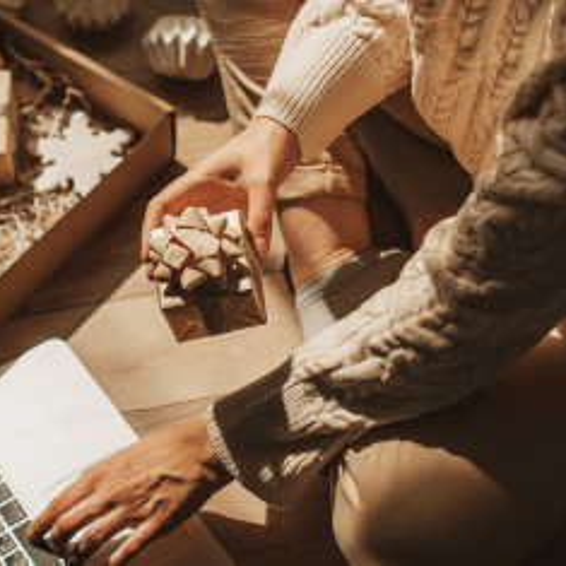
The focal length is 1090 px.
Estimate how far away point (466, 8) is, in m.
0.664
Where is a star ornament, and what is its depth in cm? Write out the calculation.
Pixel: (78, 155)
Endpoints: (34, 179), (128, 133)
Size in pixels = sqrt((128 - 34)^2 + (179 - 133)^2) = 105 px
Real size: about 9.2 cm
Distance = focal length * real size / size in pixels = 1090 * 9.2 / 105 = 95.5 cm
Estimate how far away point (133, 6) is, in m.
1.074
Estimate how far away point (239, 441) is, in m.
0.728
